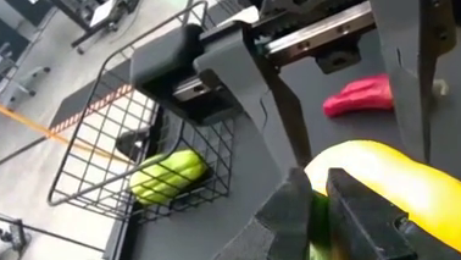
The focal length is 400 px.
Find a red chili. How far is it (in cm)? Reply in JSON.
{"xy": [364, 95], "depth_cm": 42.7}
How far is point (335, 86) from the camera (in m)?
0.504
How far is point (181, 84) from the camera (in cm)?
20.1
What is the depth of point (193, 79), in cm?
19.9
